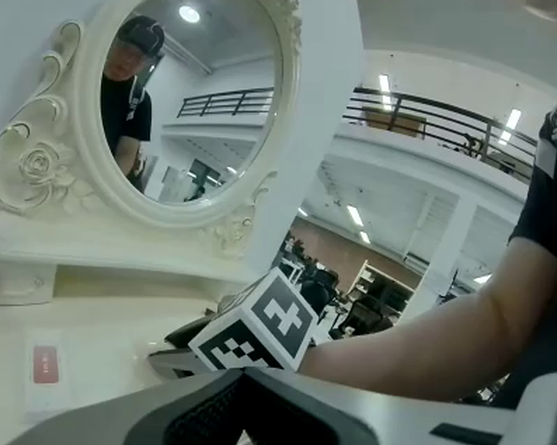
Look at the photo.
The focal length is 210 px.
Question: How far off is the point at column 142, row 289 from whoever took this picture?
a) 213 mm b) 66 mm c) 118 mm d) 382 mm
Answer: d)

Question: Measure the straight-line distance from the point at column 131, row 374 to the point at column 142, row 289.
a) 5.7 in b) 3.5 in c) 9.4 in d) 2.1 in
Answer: c)

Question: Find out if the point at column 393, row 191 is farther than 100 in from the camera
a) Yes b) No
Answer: a)

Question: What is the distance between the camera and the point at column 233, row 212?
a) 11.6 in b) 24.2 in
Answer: b)

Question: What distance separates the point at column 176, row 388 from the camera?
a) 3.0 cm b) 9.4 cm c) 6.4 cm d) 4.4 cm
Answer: c)

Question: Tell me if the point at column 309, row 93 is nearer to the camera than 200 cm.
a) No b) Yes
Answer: b)

